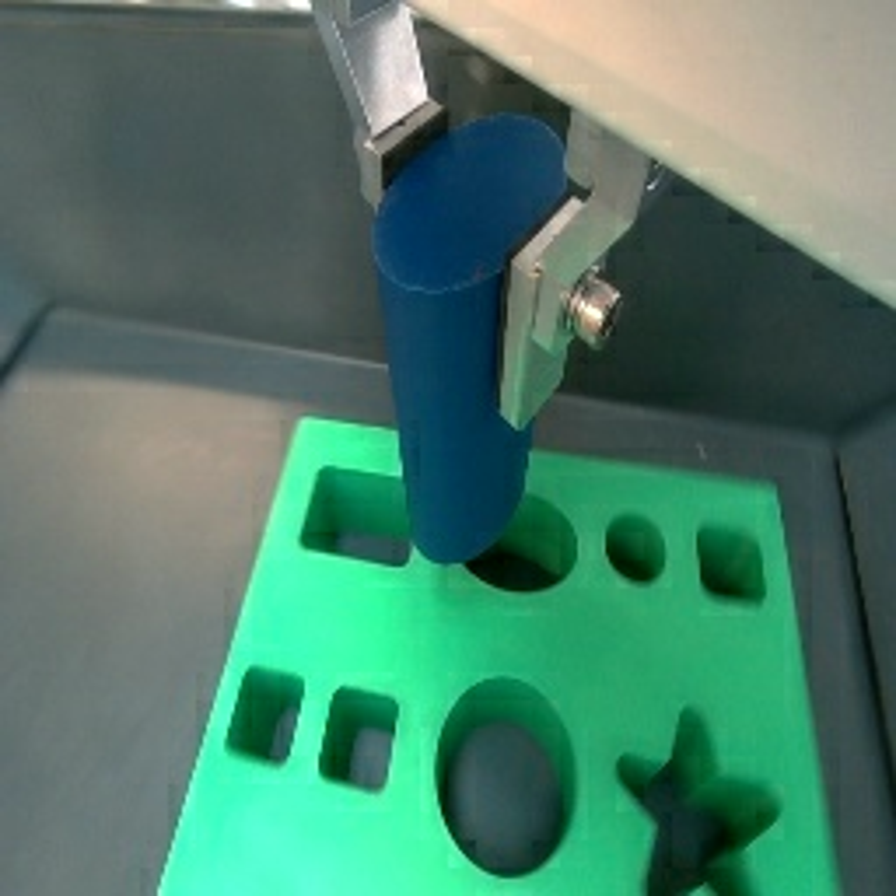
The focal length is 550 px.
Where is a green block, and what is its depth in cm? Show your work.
Pixel: (645, 631)
Endpoints: (229, 657), (799, 657)
Size in the image = 799 - 229 = 570 px
True size: about 23.3 cm
Distance = focal length * true size / size in the image = 550 * 23.3 / 570 = 22.5 cm
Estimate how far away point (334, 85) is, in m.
0.274
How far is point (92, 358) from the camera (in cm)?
38.2
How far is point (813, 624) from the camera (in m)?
0.271
